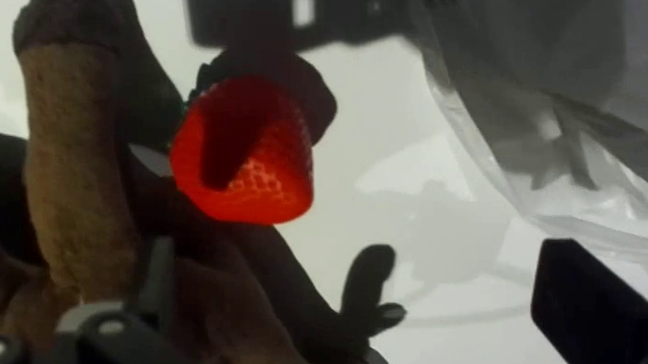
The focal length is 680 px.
Can the hand, opened 60mm, get around the small plastic-looking red strawberry near (256, 156)?
Answer: yes
